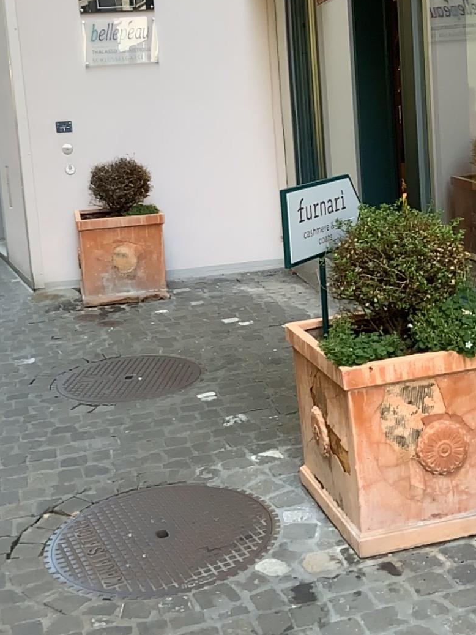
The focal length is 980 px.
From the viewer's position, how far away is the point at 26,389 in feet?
14.9

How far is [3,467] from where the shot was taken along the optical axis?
144 inches

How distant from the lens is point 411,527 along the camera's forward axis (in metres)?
2.84

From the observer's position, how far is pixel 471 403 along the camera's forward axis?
2810 mm

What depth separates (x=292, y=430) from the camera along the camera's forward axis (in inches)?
150

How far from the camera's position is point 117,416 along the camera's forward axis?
4104mm

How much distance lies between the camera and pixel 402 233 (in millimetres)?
2841

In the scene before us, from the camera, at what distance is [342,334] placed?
2.92 meters

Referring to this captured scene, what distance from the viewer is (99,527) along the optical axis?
3.16 metres
